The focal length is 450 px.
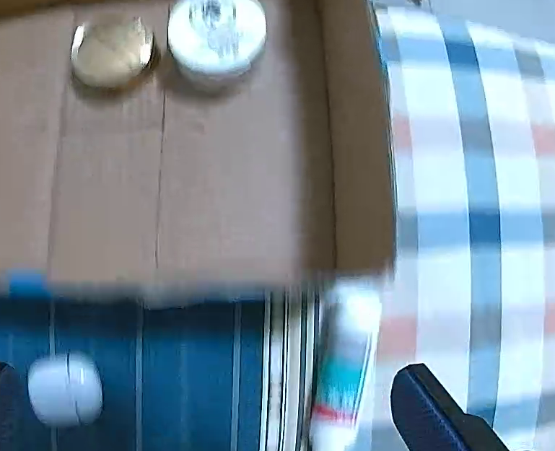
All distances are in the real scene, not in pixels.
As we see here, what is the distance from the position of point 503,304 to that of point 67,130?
0.358m

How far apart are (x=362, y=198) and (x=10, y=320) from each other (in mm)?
259

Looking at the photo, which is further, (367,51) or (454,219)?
(454,219)

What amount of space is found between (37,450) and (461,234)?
0.355 meters

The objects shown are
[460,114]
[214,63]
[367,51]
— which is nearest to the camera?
[367,51]

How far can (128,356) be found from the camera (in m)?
0.284

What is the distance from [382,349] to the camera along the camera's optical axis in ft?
0.972

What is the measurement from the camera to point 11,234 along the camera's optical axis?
29.0 cm

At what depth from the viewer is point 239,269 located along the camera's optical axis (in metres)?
0.295

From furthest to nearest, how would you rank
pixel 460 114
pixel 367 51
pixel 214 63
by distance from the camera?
pixel 460 114 > pixel 214 63 > pixel 367 51

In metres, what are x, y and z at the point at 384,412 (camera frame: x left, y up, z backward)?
(-0.079, -0.130, -0.290)

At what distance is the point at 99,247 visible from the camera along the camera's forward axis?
11.53 inches

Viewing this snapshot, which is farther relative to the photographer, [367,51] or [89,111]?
[89,111]

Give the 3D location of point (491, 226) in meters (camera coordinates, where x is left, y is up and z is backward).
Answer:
(-0.167, 0.000, -0.316)

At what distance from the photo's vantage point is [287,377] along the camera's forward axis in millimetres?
289

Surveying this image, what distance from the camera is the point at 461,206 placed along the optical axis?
317 millimetres

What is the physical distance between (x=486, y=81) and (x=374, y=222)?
0.212 m

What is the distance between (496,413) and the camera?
0.294 meters

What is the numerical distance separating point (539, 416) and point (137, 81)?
0.414 metres

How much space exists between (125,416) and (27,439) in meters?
0.084

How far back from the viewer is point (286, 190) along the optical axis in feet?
1.002

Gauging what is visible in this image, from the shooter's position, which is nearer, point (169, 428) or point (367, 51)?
point (367, 51)

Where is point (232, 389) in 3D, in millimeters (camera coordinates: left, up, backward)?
(28, -110, -285)
